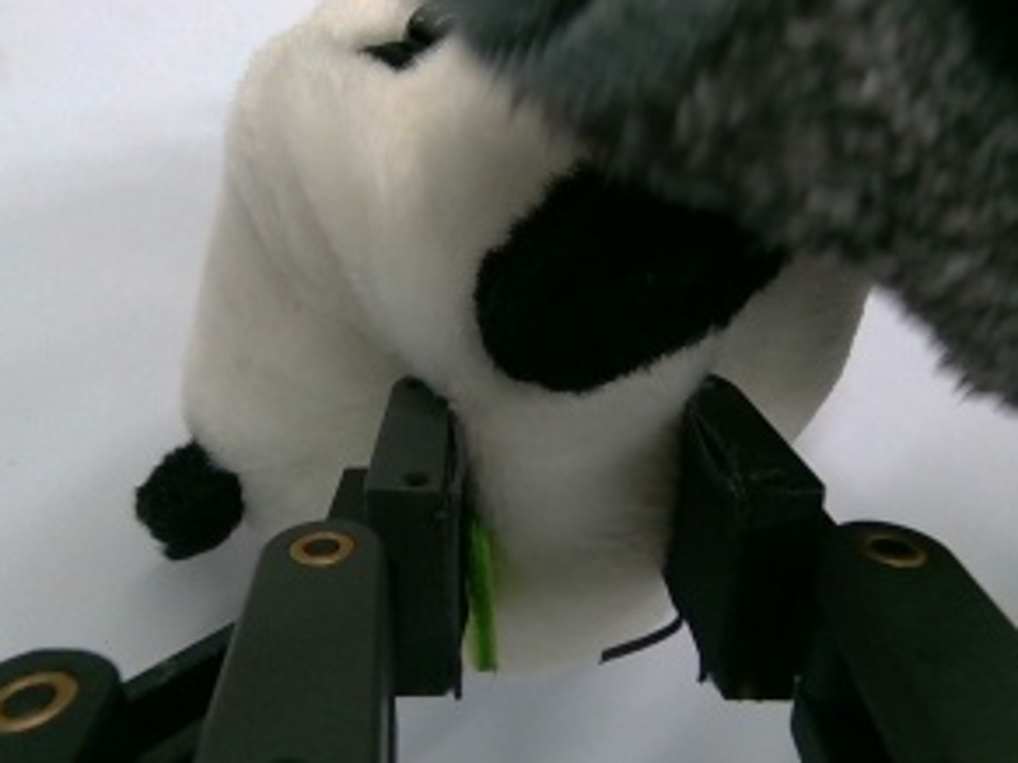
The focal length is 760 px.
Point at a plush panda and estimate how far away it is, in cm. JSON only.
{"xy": [439, 253], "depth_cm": 9.7}
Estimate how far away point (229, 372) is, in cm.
12.4
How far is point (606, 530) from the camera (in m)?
0.096
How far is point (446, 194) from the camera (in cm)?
9.3
